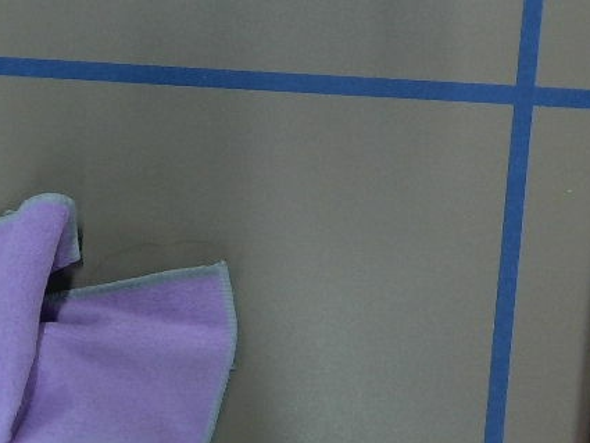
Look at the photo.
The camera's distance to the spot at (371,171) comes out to 34 centimetres.
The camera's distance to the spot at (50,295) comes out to 34 centimetres.
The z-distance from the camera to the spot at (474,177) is 34 centimetres.
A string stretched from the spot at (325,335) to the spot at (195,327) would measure 7 centimetres.
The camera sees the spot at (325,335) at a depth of 35 centimetres.
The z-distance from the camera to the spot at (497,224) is 35 centimetres.
